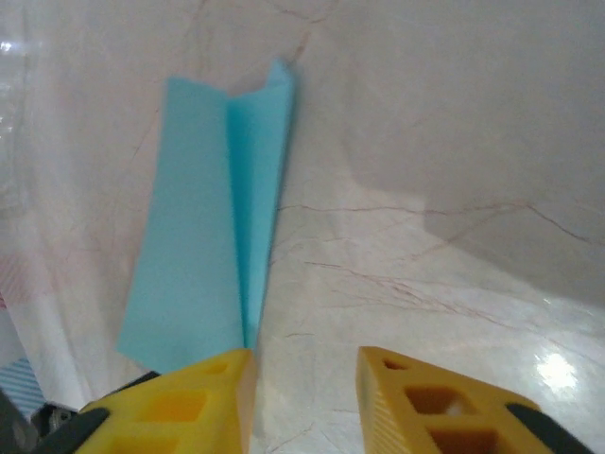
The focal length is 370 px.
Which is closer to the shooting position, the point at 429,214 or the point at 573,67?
the point at 573,67

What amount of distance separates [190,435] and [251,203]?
116mm

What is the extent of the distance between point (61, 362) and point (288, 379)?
39.6 centimetres

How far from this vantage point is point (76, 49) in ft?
0.75

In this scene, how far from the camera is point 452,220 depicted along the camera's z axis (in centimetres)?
11.4

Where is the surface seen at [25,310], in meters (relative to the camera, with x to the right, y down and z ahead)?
(-0.365, 0.110, 0.492)

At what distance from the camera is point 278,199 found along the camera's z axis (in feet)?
0.51

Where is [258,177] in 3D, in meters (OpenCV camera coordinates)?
(-0.017, -0.022, 0.157)

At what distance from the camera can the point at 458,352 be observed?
0.406 feet

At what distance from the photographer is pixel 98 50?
212mm

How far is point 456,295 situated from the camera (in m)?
0.12

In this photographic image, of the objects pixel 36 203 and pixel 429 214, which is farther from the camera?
pixel 36 203

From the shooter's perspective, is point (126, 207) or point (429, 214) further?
point (126, 207)

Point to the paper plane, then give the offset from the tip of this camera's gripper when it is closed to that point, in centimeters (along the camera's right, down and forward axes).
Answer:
(213,255), offset (-4.2, -2.2, 8.3)

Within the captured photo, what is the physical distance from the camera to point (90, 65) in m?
0.22

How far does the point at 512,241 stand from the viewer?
0.10 metres

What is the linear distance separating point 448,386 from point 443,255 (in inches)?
2.19

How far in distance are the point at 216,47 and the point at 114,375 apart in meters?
0.31
